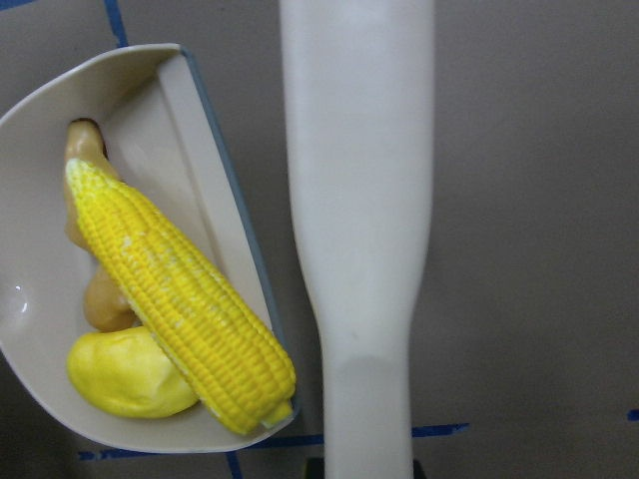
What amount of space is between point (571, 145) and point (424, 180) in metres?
0.251

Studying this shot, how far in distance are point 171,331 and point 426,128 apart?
181mm

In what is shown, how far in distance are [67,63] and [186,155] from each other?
14.9 centimetres

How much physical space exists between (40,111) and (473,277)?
0.314 m

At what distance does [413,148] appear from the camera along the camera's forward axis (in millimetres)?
117

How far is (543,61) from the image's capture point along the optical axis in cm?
30.7

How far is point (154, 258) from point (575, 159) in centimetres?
28.4

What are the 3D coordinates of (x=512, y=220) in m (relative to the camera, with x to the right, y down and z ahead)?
(0.140, -0.013, 0.338)

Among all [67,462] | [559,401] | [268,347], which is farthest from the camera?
[67,462]

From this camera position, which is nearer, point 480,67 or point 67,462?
point 480,67

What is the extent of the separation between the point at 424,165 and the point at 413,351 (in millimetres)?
284

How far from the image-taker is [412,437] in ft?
1.299

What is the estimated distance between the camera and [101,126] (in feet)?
0.986

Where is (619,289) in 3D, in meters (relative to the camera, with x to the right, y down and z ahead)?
(0.221, 0.038, 0.340)

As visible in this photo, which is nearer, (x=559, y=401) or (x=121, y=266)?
(x=121, y=266)

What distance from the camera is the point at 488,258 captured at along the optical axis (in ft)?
1.142

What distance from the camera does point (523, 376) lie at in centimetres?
36.9

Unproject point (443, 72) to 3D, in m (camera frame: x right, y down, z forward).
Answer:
(0.085, -0.114, 0.318)

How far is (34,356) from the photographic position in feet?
0.995

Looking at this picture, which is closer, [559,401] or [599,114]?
[599,114]

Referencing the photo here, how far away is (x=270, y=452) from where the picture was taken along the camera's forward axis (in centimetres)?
42.1

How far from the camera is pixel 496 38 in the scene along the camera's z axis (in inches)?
12.09

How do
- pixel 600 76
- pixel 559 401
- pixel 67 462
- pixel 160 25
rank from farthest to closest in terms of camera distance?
1. pixel 67 462
2. pixel 559 401
3. pixel 160 25
4. pixel 600 76
